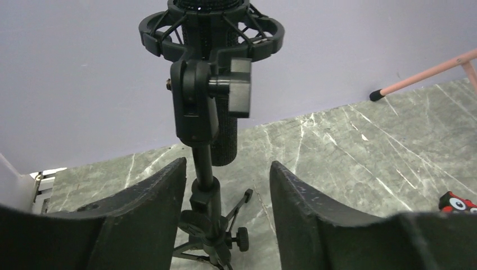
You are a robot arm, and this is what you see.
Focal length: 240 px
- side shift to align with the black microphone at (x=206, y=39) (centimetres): left by 1.5
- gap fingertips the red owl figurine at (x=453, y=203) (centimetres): 34.3
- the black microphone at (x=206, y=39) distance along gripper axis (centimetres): 6.4
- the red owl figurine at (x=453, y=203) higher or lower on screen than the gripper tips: lower
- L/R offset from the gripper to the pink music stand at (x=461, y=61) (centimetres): right by 34.0
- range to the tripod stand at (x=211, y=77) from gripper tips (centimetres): 6.0
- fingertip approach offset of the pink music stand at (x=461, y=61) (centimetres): 23.8
